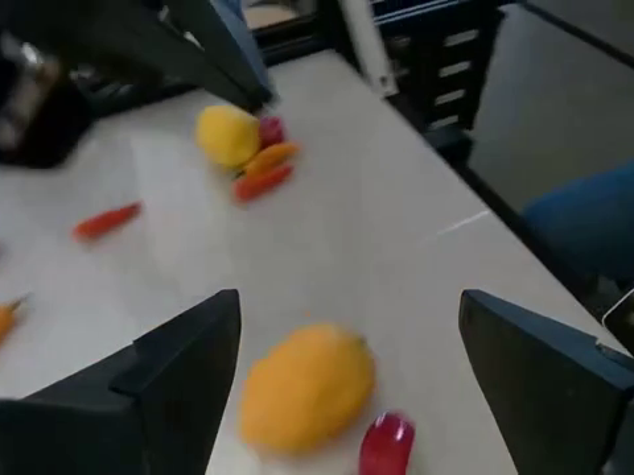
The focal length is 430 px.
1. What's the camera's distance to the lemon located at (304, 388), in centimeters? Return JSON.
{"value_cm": 20.9}
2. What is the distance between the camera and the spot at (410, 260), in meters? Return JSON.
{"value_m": 0.313}
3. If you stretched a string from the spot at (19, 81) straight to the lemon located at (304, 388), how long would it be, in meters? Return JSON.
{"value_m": 0.174}
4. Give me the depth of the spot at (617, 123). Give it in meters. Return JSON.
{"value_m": 1.650}
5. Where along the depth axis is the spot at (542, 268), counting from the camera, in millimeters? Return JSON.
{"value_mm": 299}
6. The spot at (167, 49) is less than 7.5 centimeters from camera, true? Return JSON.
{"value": false}
